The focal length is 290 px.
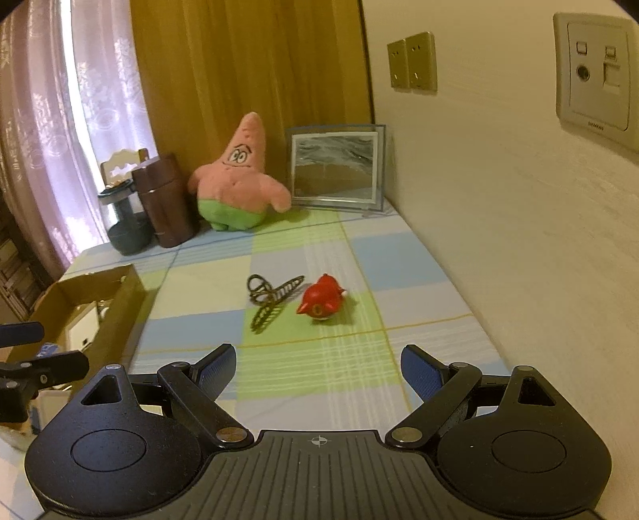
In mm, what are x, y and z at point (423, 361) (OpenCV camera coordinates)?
(40, 32, 105)

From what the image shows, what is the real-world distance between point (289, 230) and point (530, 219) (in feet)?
1.44

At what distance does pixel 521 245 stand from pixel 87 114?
6.182 ft

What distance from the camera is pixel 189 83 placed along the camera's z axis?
0.51m

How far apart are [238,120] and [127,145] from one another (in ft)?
3.68

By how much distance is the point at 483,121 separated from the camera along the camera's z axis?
24.3cm

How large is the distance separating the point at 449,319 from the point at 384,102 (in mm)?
441

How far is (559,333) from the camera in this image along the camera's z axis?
0.617 feet

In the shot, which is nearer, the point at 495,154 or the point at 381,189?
the point at 495,154

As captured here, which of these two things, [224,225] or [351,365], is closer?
[351,365]

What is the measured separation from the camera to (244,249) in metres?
0.55

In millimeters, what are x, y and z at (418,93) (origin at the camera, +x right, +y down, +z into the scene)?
(150, -272, 368)

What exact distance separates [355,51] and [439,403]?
68.3cm

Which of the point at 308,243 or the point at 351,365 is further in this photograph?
the point at 308,243

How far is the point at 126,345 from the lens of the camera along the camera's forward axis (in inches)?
14.80

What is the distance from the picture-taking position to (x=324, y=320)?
14.68 inches

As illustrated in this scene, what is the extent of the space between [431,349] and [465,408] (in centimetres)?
25.8

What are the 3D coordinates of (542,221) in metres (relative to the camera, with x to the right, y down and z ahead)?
(0.188, -0.046, 0.197)

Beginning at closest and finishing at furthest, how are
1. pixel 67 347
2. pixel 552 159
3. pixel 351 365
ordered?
pixel 552 159 → pixel 351 365 → pixel 67 347

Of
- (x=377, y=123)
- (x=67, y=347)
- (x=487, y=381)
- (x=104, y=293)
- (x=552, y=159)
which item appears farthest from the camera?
(x=377, y=123)

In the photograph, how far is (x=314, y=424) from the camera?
0.855 ft

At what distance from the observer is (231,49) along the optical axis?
0.48 metres

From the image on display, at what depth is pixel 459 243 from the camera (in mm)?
360
